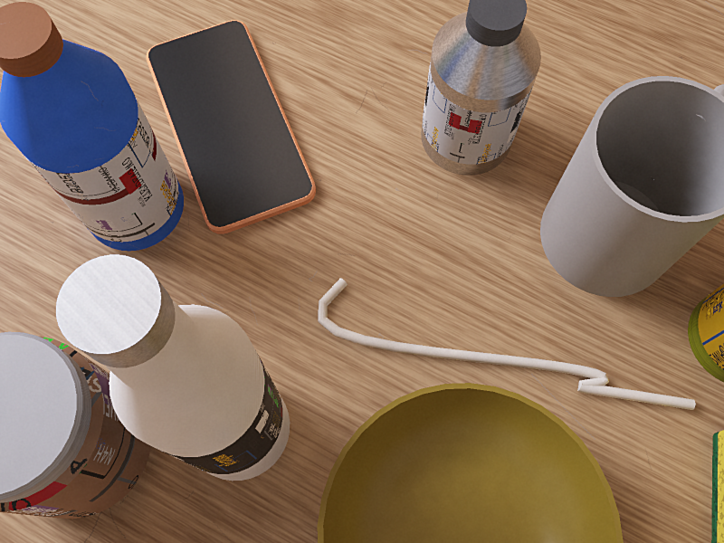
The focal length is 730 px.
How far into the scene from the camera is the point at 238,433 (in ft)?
0.997

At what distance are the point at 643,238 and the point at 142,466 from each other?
0.969 ft

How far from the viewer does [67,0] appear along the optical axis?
53.7cm

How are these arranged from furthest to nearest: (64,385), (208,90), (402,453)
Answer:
1. (208,90)
2. (402,453)
3. (64,385)

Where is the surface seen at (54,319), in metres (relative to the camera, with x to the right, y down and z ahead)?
(-0.189, 0.030, 0.450)

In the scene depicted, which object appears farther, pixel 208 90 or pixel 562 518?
pixel 208 90

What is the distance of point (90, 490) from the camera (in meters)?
0.359

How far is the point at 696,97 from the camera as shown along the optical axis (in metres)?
0.383

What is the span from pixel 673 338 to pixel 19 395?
14.23 inches

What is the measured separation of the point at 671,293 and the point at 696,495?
0.120 meters

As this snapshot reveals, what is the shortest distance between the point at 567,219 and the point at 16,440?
301 millimetres

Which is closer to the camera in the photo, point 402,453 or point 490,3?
point 490,3

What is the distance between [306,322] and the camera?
17.68 inches

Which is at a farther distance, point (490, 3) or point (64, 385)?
point (490, 3)

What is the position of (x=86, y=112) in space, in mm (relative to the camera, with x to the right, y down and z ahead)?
(-130, -75, 347)

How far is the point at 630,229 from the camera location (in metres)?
0.370

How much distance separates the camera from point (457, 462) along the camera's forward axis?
0.415 m

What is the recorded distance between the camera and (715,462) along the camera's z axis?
16.29 inches

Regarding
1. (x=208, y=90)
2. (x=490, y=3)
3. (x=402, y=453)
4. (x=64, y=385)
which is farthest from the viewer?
(x=208, y=90)

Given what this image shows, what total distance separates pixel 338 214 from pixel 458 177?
83mm

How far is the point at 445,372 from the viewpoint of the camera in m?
0.438

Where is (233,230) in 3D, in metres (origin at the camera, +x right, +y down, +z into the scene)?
(-0.082, -0.026, 0.469)

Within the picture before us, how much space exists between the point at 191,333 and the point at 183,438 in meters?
0.055
